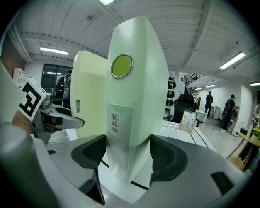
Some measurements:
the spot at (181, 110) camera range: 113cm.
the spot at (164, 124) depth from viewpoint: 46cm.
d(the spot at (182, 64), the spot at (177, 64)): 29cm.
far object the spot at (177, 64) vs the spot at (99, 51): The spot at (177, 64).
extra depth of the spot at (182, 64) over the spot at (179, 105): 123cm.
